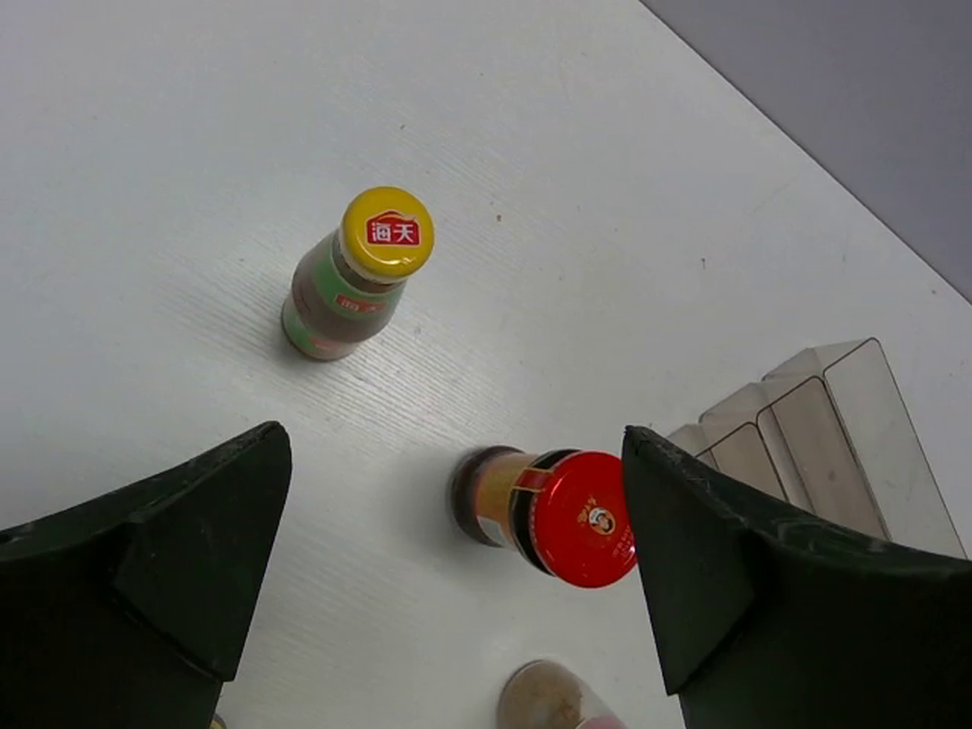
lateral gap to the jar near (552,508): Right by 4.2 cm.
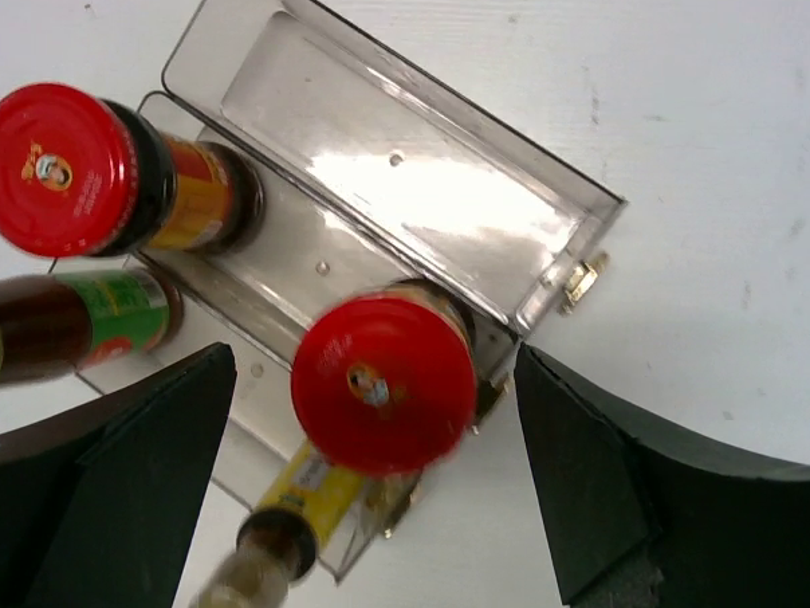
lateral gap to the short bottle near (36,328): Left by 15.1 cm.
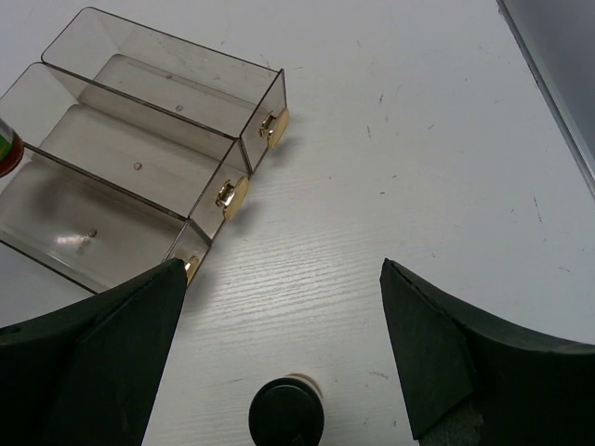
lateral gap to the slim bottle: Left by 22.3 cm.
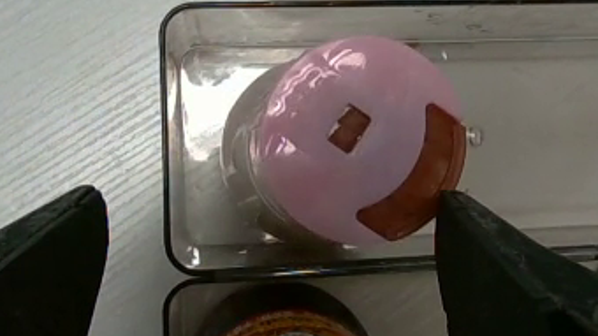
lateral gap to the pink-capped shaker: Right by 1.6 cm.
